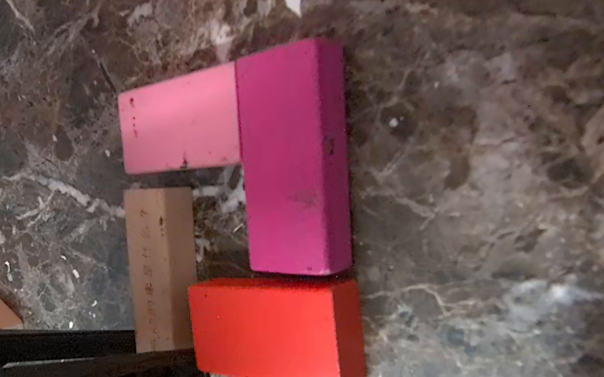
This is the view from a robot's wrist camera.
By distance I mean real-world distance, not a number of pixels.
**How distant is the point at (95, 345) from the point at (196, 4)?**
About 12.8 centimeters apart.

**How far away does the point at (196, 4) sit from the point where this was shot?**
18.1 centimeters from the camera.

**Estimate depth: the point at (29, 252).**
26.9 centimeters from the camera.

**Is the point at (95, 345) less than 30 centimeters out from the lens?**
Yes

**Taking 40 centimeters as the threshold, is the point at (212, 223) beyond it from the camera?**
No

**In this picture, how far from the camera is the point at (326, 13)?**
Close to 15.1 centimeters.

